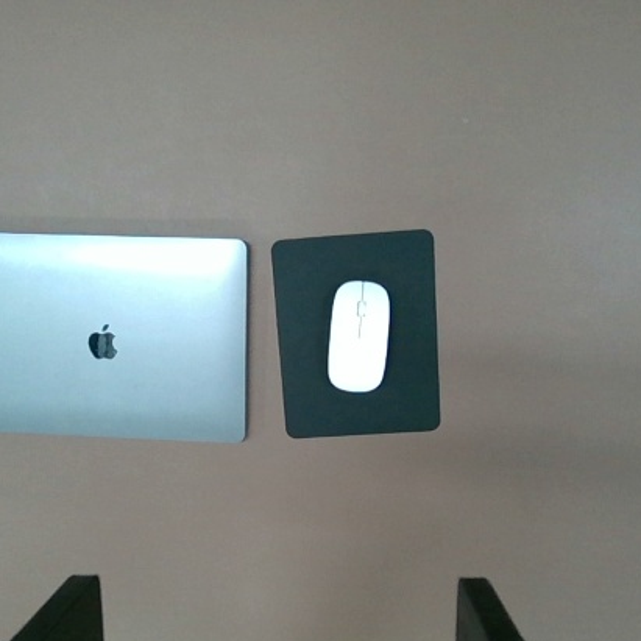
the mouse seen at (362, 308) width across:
6 centimeters.
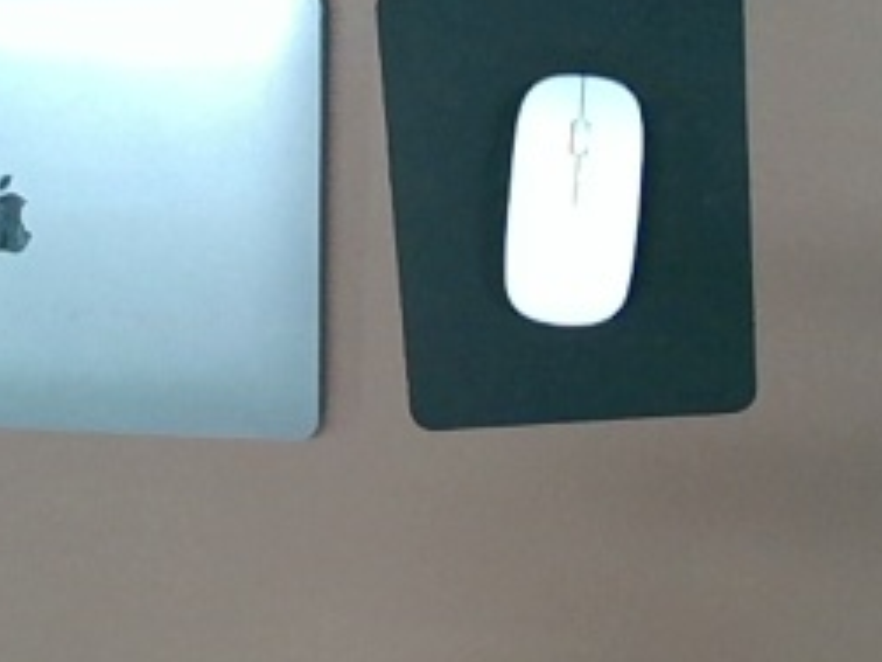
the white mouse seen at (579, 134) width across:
6 centimeters.
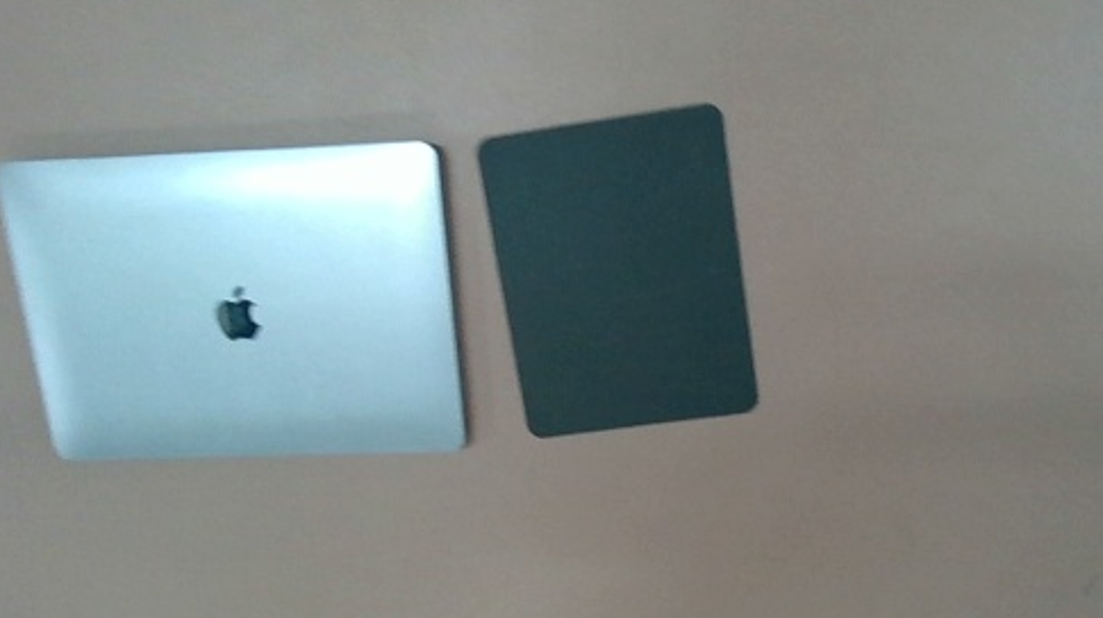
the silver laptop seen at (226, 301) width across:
21 centimeters.
